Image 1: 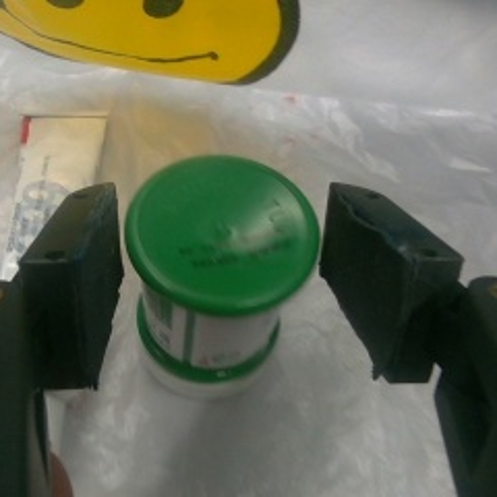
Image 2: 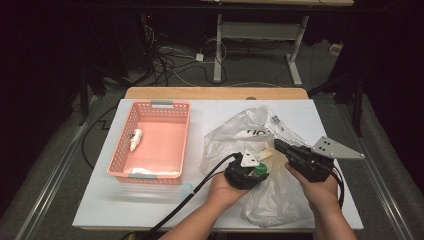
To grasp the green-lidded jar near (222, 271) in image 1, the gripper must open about 0.03 m.
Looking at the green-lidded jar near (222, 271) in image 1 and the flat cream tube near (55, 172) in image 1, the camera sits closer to the green-lidded jar.
